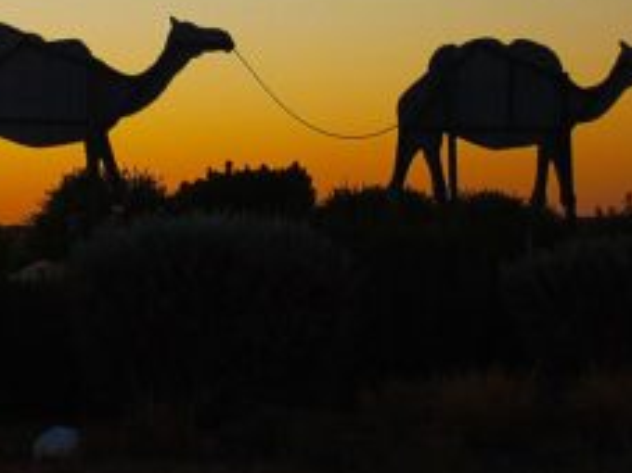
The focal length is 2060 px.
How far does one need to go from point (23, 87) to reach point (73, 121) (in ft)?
2.26

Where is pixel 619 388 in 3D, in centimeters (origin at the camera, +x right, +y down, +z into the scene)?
(199, 100, 1376)

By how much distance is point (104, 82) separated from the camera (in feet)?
77.7

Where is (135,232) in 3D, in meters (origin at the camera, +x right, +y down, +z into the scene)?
(-1.34, -0.03, 15.16)

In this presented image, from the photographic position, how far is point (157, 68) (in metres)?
24.0

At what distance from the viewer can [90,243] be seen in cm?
1566

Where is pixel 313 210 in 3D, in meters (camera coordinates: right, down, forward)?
(-0.04, -0.32, 25.32)

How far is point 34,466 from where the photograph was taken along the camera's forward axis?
12261 mm

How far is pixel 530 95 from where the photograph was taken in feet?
86.5

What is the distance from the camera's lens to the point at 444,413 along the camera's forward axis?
1367cm

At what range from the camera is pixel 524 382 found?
14461mm

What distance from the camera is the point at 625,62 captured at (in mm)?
27542

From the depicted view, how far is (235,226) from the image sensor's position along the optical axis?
49.6 feet

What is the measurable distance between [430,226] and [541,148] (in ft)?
29.3
